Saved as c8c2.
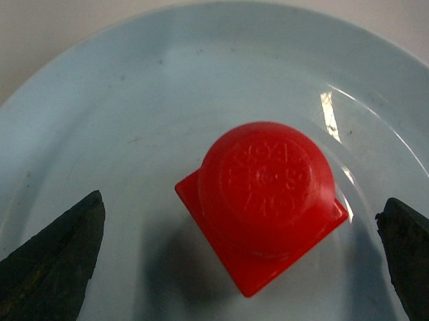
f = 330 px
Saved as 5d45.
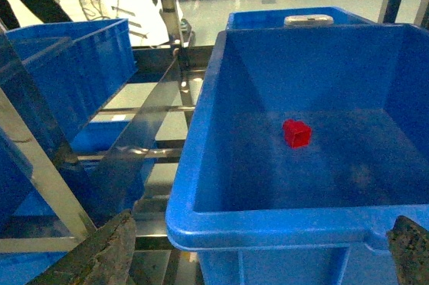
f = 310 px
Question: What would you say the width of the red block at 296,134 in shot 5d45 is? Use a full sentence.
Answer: In reality, the red block at 296,134 in shot 5d45 is 2.0 inches wide.

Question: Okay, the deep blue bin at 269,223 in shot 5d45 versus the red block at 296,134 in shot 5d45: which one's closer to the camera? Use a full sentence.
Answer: Out of the deep blue bin at 269,223 in shot 5d45 and the red block at 296,134 in shot 5d45, closest to the camera is the deep blue bin.

